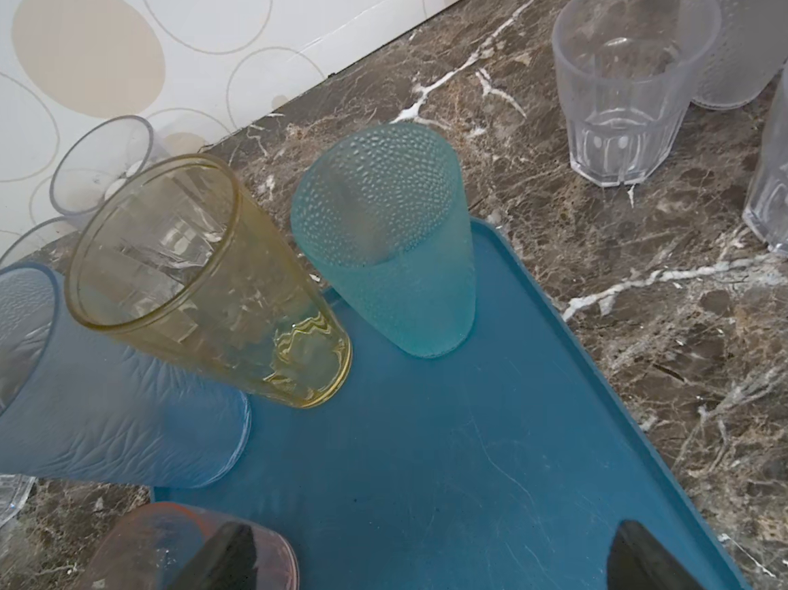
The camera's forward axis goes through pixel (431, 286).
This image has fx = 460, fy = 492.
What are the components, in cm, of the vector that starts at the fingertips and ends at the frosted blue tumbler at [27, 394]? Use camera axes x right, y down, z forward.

[-15.1, -1.5, 7.9]

